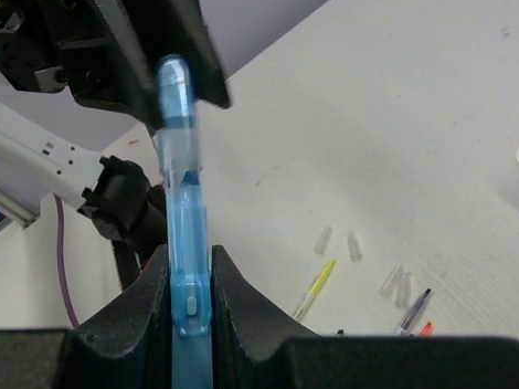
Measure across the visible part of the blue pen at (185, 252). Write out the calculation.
Actual size ~ 1.1 cm
Edges: (168, 253), (208, 251)
Size in pixels = sqrt((208 - 168)**2 + (253 - 251)**2) = 40 px
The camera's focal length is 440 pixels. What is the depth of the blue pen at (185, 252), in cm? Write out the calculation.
Depth = focal length * actual size / size in pixels = 440 * 1.1 / 40 = 12.1 cm
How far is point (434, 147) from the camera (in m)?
0.475
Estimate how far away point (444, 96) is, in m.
0.505
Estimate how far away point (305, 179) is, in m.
0.550
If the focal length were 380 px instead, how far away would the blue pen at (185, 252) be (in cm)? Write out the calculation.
Depth = focal length * actual size / size in pixels = 380 * 1.1 / 40 = 10.5 cm
